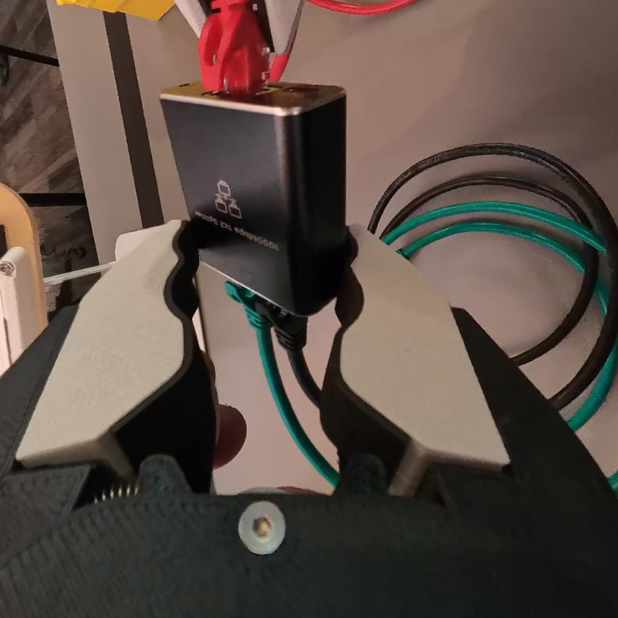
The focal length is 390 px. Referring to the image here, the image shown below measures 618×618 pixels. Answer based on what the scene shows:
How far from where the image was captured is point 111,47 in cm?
42.4

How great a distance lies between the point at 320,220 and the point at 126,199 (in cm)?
46.7

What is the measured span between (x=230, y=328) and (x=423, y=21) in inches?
12.43

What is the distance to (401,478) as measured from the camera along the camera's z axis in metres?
0.071

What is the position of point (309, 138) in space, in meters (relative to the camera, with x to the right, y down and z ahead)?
(0.000, -0.038, 0.082)

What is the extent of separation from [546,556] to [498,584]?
1.1 cm

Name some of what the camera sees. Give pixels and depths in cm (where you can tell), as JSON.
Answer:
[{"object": "black switch", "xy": [264, 175], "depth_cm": 9.0}, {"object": "grey table", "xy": [554, 54], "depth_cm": 21.3}, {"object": "black cord", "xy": [585, 195]}]

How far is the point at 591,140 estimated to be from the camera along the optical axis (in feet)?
0.710

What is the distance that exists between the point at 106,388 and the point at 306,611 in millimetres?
46

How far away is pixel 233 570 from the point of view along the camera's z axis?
0.161ft

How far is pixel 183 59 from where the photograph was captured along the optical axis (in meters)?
0.362

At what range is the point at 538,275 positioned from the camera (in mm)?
249

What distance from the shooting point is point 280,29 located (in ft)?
0.264

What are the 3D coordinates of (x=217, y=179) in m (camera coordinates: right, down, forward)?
(-0.026, -0.036, 0.101)

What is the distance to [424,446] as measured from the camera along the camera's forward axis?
2.66 inches
